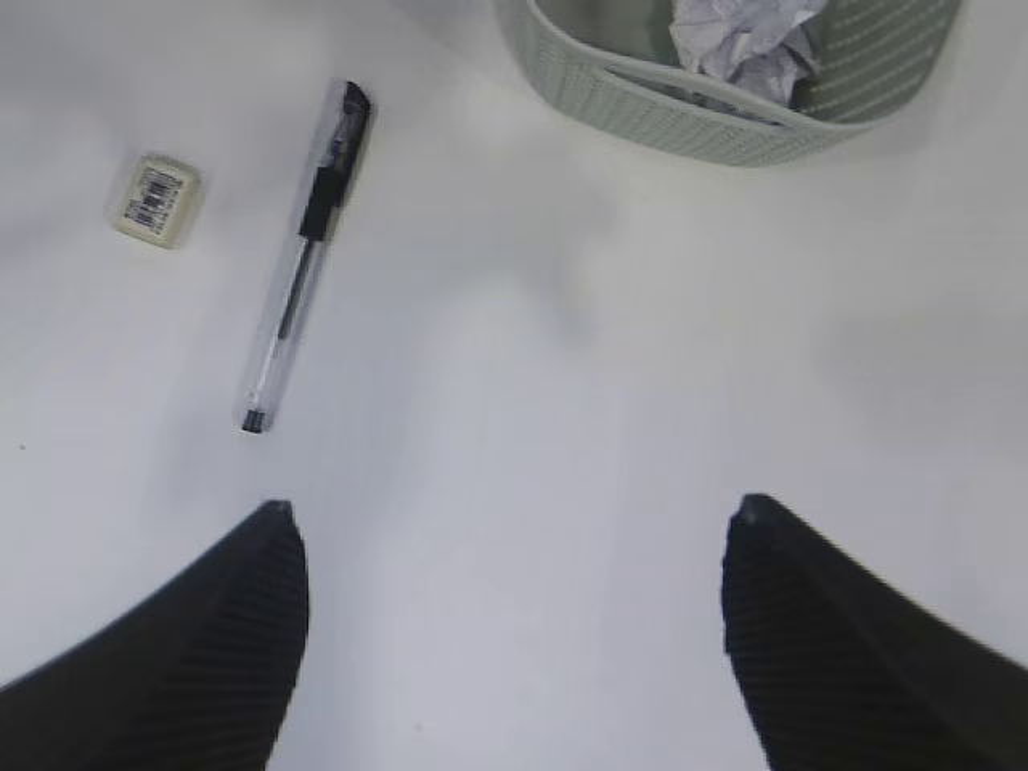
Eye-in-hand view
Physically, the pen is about 15 cm in length.
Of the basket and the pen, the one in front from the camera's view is the basket.
